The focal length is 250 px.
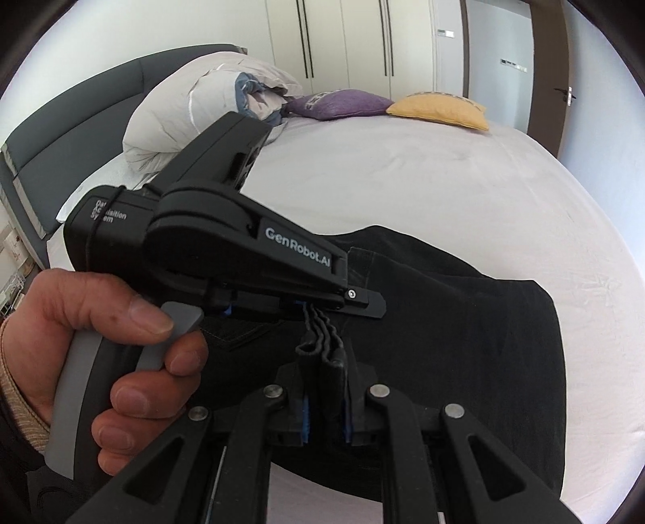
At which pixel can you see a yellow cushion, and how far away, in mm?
(440, 111), 709 mm

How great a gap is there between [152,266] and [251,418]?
6.4cm

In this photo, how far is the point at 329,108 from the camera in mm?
789

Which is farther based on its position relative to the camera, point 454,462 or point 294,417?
point 294,417

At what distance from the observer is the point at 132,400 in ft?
0.225

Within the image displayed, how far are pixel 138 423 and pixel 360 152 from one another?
62.9cm

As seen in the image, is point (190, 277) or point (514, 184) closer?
point (190, 277)

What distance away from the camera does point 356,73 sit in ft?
5.430

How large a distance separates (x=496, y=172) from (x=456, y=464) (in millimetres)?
626

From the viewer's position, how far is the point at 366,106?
0.799 metres

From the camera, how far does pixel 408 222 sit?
1.133ft

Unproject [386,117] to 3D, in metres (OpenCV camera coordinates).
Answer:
(0.260, -0.637, 0.796)

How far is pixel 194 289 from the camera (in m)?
0.088

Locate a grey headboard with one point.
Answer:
(61, 133)

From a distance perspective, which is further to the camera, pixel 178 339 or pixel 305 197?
pixel 305 197

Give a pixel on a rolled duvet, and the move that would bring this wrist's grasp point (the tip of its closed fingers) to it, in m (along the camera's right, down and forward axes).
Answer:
[202,109], offset (-0.310, -0.482, 0.350)

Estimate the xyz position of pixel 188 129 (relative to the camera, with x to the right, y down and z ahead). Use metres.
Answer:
(-0.361, -0.412, 0.517)

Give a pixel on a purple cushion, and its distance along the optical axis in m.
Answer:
(343, 105), 0.781 m

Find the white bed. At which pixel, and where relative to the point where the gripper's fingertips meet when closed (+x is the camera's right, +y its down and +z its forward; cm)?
(403, 186), offset (15.3, -20.9, 28.6)

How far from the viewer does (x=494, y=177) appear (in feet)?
1.370

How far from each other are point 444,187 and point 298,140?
463 mm

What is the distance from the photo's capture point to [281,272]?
0.293 feet
